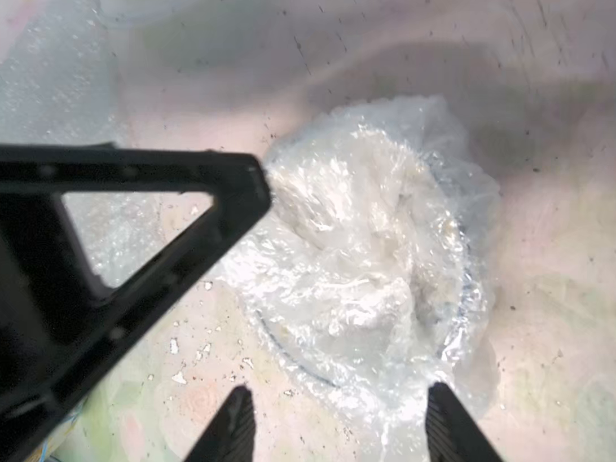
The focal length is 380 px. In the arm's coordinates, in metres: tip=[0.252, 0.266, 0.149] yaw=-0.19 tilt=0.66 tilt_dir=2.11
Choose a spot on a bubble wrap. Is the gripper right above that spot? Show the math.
Bubble wrap: pixel (357, 275)
Going straight down, the gripper lands at: (417, 300)
Gap right in the image ~ -0.029 m
Gap up in the image ~ 0.008 m
Image right, in the arm's axes = (cos(yaw), sin(yaw)) = (cos(-0.19), sin(-0.19)) = (0.982, -0.189)
Image up, in the arm's axes = (-sin(yaw), cos(yaw)) = (0.189, 0.982)
Move = gap right * image right + gap up * image up = -0.029 * (0.982, -0.189) + 0.008 * (0.189, 0.982) = (-0.027, 0.013) m
Goal = tip + move = (0.252, 0.266) + (-0.027, 0.013) = (0.225, 0.279) m
Distance to move = sqrt((-0.027)**2 + 0.013**2) = 0.030 m
Lined up (within 0.02 m)? 0.030 >= 0.02, so no
